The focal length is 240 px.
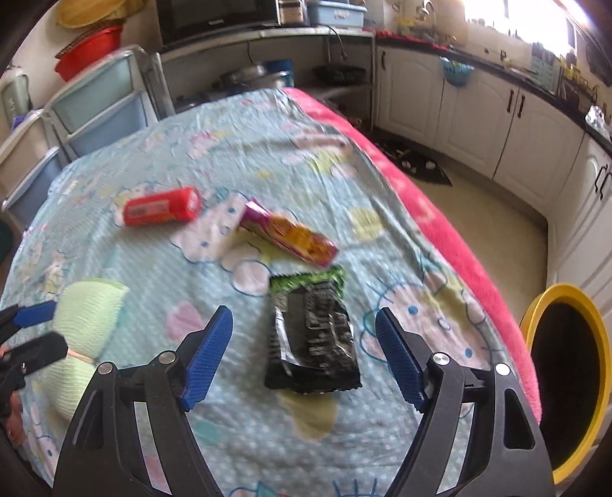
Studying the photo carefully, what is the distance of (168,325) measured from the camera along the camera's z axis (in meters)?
0.14

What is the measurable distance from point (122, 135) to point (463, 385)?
927mm

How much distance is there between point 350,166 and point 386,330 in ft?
0.62

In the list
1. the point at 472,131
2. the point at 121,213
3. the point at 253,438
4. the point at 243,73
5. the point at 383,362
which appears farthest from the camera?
the point at 472,131

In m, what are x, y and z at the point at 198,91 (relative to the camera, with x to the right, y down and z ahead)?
(-0.518, -0.776, 0.865)

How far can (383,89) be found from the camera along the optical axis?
1136 millimetres

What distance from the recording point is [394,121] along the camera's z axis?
124.8 centimetres

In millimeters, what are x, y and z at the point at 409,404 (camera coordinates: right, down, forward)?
(58, 86, 100)

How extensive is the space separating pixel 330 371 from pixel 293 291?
4.9 centimetres

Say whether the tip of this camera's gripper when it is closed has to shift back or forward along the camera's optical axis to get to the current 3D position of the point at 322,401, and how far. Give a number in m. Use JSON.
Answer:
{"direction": "back", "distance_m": 0.021}

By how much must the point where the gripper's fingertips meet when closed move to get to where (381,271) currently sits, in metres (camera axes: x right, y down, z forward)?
(0.053, -0.022, 0.028)

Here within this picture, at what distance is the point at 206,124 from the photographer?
0.39 meters

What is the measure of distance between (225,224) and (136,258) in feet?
0.32

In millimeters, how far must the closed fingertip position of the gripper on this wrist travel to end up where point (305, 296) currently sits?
11

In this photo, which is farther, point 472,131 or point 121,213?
point 472,131

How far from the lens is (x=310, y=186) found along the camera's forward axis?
0.726ft

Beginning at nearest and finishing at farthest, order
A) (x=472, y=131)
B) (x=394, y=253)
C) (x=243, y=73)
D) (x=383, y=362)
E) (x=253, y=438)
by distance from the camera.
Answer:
(x=253, y=438) < (x=383, y=362) < (x=394, y=253) < (x=243, y=73) < (x=472, y=131)

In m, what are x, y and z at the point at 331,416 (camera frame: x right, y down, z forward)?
(0.015, 0.089, 0.102)

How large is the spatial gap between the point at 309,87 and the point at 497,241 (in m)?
1.24

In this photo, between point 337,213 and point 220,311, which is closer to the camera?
point 220,311

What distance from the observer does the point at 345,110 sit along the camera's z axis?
1.28 metres

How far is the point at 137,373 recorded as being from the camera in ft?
0.20

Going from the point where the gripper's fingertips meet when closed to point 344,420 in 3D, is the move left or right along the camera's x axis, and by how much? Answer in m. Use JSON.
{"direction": "right", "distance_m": 0.020}

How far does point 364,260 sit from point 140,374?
15.1cm

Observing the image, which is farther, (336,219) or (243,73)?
(243,73)

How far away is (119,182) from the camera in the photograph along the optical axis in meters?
0.29

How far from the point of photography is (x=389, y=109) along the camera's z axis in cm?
121.4
